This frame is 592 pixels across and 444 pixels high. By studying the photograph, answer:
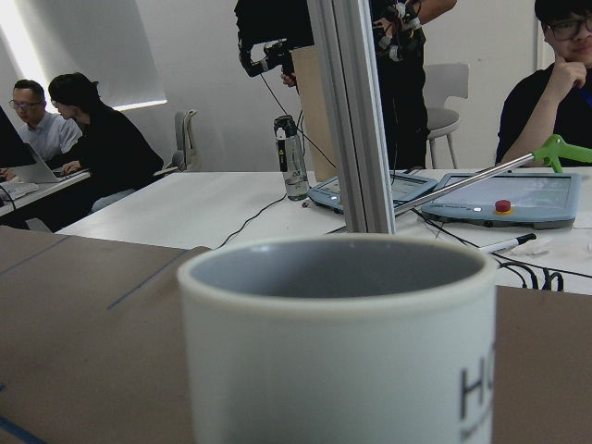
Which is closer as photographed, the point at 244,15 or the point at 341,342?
the point at 341,342

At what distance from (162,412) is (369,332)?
1.505ft

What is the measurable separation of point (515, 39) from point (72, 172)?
7.523ft

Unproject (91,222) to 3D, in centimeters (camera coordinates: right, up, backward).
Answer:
(-69.1, -0.6, -143.5)

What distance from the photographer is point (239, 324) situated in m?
0.09

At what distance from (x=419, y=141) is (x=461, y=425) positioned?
156.4cm

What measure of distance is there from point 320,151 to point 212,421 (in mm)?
1225

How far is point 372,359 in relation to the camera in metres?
0.09

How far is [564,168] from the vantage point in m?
1.07

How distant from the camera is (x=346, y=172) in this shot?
0.55 meters

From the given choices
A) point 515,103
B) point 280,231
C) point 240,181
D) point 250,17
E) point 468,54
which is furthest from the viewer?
point 468,54

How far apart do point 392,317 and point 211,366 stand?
44 mm

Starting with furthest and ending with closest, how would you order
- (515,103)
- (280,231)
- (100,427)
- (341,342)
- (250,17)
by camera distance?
(515,103) > (250,17) > (280,231) > (100,427) > (341,342)

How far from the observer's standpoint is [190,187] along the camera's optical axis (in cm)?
158.3

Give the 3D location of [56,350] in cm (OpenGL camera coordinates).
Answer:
(-34.9, -18.9, -62.1)

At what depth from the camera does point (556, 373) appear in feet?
1.36

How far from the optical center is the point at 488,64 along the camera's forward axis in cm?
215.0

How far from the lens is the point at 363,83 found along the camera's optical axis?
0.49 meters

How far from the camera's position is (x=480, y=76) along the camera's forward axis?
219.4 cm

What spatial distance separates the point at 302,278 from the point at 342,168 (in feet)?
1.35

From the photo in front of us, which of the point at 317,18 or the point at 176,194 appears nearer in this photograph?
the point at 317,18

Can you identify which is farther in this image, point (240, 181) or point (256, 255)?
point (240, 181)

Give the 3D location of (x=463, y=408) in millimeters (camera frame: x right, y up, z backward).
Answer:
(37, -42, -96)
